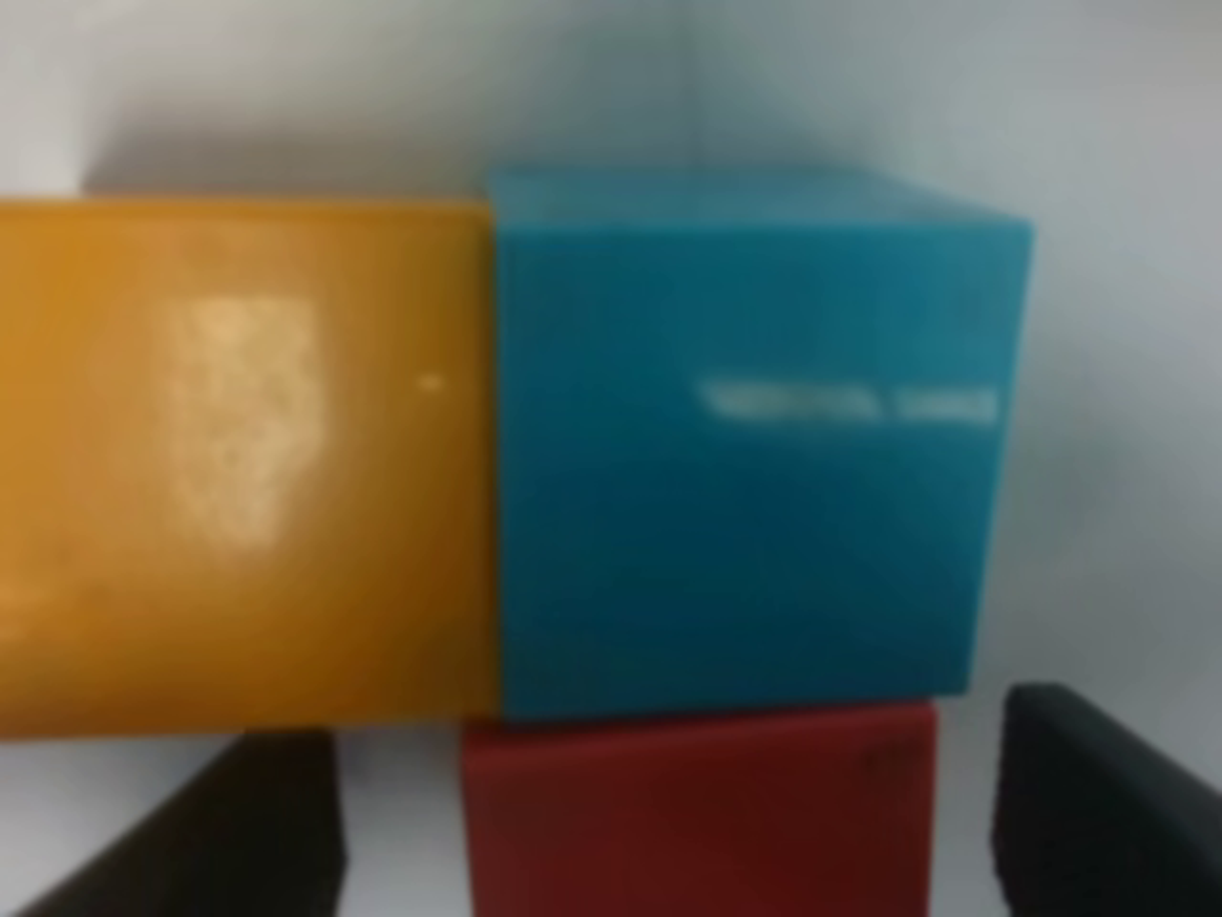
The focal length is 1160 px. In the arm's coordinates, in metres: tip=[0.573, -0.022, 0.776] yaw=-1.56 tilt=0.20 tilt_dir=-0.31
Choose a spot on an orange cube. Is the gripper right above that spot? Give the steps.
Orange cube: at (228, 459)
Spot straight below the gripper: (639, 749)
Gap right in the image ≈ -0.035 m
Gap up in the image ≈ 0.035 m
Image right, in the arm's axes = (cos(yaw), sin(yaw)) = (cos(-1.56), sin(-1.56)) = (0.011, -1.000)
Image up, in the arm's axes = (-sin(yaw), cos(yaw)) = (1.000, 0.011)
Move = gap right * image right + gap up * image up = -0.035 * (0.011, -1.000) + 0.035 * (1.000, 0.011) = (0.035, 0.035) m
Goal = tip + move = (0.573, -0.022) + (0.035, 0.035) = (0.608, 0.013) m
Length of the move = sqrt(0.035^2 + 0.035^2) = 0.049 m
Lined up (within 0.02 m)? 0.049 >= 0.02, so no
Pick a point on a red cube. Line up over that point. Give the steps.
Red cube: at (695, 812)
Spot straight below the gripper: (639, 749)
Gap right in the image ≈ 0.003 m
Gap up in the image ≈ 0.003 m
Image right, in the arm's axes = (cos(yaw), sin(yaw)) = (cos(-1.56), sin(-1.56)) = (0.011, -1.000)
Image up, in the arm's axes = (-sin(yaw), cos(yaw)) = (1.000, 0.011)
Move = gap right * image right + gap up * image up = 0.003 * (0.011, -1.000) + 0.003 * (1.000, 0.011) = (0.003, -0.003) m
Goal = tip + move = (0.573, -0.022) + (0.003, -0.003) = (0.576, -0.025) m
Length of the move = sqrt(0.003^2 + (-0.003)^2) = 0.004 m
Lined up before moving (within 0.02 m)? 0.004 < 0.02, so yes
